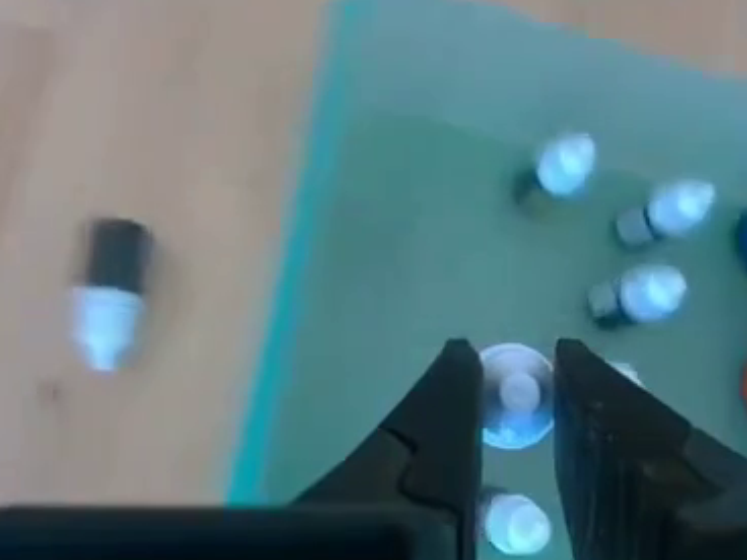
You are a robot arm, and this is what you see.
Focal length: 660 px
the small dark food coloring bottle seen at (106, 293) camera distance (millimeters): 205
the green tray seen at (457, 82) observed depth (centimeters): 27.4
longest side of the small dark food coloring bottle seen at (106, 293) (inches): 1.9
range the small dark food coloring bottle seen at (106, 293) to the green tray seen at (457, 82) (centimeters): 15.7
